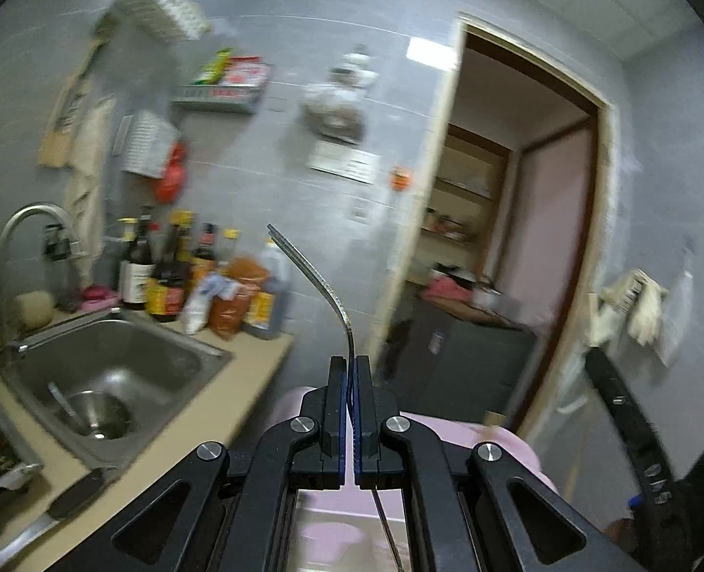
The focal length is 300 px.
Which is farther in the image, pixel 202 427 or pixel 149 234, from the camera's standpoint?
pixel 149 234

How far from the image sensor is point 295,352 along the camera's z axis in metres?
0.84

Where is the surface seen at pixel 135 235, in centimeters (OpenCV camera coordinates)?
(-54.7, -12.9, 60.2)

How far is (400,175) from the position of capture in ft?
2.46

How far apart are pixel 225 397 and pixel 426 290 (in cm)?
169.0

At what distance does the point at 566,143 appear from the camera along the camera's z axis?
1.23 m

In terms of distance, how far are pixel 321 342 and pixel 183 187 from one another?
0.63m

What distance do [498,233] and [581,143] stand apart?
0.96 m

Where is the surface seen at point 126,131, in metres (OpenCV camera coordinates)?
(-0.560, -0.388, 0.509)

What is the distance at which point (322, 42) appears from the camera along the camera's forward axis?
70.0cm

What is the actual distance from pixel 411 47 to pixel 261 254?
0.79 m

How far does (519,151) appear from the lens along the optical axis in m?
1.84

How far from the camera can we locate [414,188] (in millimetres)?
780

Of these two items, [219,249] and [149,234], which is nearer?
[149,234]

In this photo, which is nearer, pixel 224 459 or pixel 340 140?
pixel 224 459

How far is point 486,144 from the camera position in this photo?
1896mm

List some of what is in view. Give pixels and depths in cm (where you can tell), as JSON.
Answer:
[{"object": "steel sink", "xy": [110, 374], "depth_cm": 49.9}, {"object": "tap", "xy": [38, 207]}, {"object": "metal fork", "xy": [317, 277]}]

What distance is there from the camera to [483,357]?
4.030ft
